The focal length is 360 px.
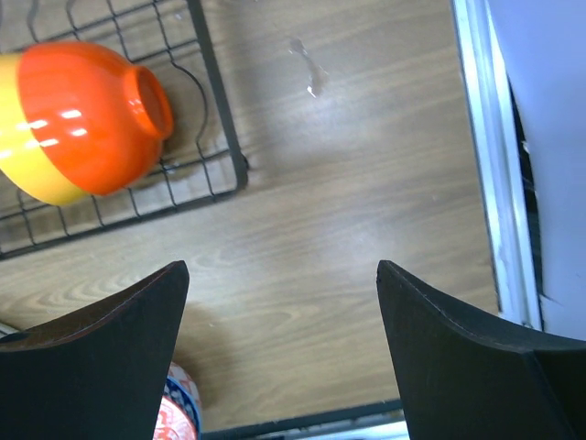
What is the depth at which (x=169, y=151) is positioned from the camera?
33.1 cm

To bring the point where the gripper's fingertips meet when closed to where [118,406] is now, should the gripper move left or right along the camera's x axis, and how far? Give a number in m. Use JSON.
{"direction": "left", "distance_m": 0.040}

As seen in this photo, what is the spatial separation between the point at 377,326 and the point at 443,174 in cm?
15.9

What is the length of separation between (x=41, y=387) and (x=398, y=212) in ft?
0.99

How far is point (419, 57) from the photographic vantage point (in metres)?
0.30

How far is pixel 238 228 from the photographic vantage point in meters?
0.34

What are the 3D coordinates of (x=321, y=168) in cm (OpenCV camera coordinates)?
(2.4, -4.9, 32.6)

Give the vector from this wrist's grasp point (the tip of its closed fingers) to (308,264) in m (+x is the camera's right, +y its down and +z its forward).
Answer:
(0.018, 0.021, 0.197)

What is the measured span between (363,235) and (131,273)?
0.23 meters

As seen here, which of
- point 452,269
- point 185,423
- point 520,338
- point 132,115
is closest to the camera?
point 520,338

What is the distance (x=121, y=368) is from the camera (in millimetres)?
95

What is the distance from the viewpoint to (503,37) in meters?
0.32

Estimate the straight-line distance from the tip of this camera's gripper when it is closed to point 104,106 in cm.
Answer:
16.6

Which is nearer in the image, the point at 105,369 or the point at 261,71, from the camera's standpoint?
the point at 105,369

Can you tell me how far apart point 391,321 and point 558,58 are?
28.3 cm

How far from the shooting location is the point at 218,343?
37.0 cm

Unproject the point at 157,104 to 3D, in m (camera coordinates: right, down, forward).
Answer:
(-0.102, -0.087, 0.265)

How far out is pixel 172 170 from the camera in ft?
1.10

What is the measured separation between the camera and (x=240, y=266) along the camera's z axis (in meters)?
0.35

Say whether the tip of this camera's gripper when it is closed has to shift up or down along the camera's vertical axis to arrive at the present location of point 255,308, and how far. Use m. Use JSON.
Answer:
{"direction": "down", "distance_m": 0.067}

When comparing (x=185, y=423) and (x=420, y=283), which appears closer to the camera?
(x=420, y=283)

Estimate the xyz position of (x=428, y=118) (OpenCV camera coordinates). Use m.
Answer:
(0.116, -0.090, 0.312)

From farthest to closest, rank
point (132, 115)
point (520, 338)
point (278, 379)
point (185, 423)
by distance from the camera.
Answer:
point (278, 379)
point (185, 423)
point (132, 115)
point (520, 338)

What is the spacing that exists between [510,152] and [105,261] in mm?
419

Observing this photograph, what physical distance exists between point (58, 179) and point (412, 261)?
0.29 meters

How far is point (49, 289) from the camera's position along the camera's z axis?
369 mm

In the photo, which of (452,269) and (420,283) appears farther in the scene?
(452,269)
